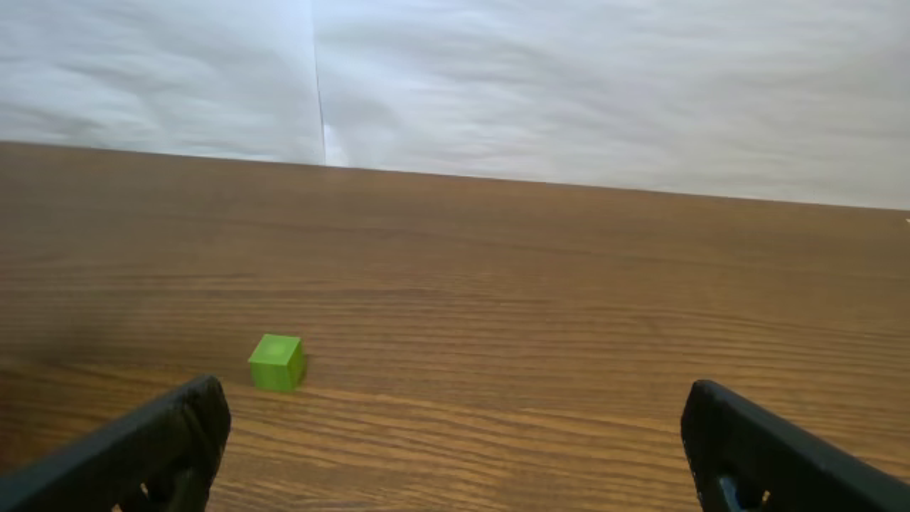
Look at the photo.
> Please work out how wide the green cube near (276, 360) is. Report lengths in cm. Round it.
4 cm
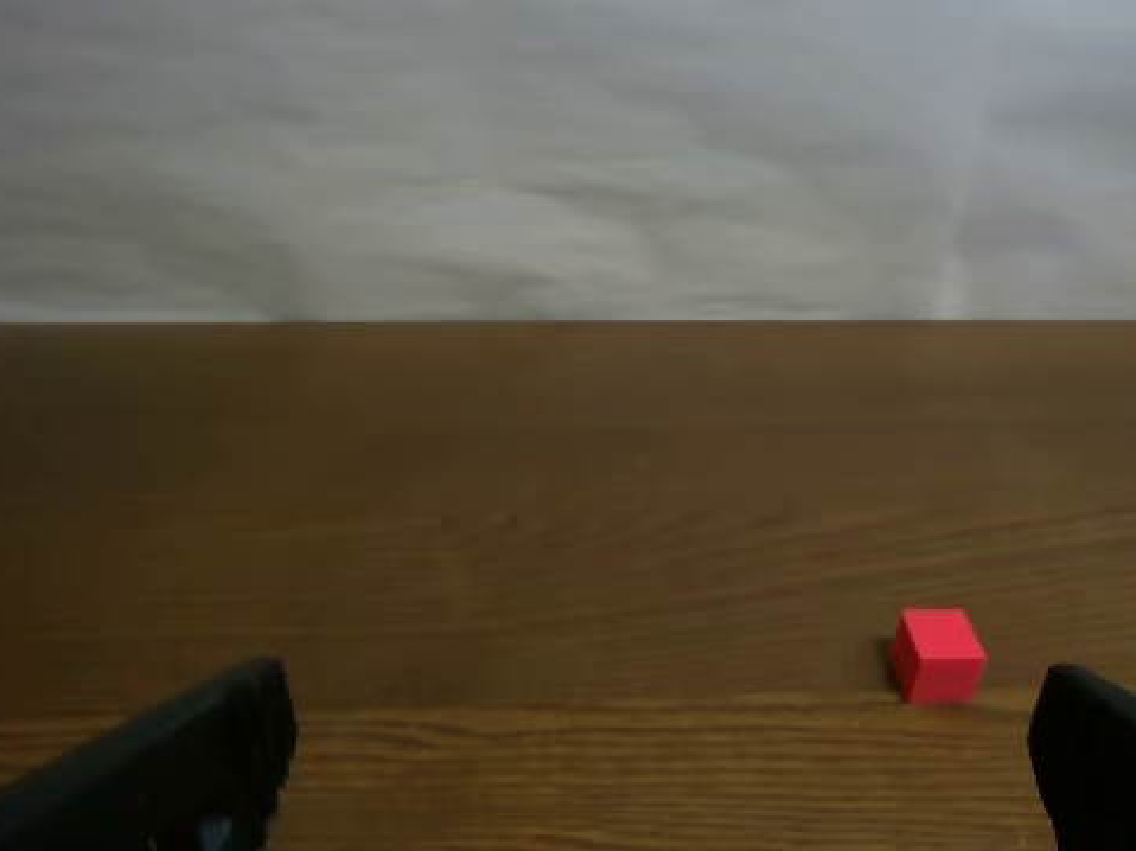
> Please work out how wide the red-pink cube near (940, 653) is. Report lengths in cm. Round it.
3 cm
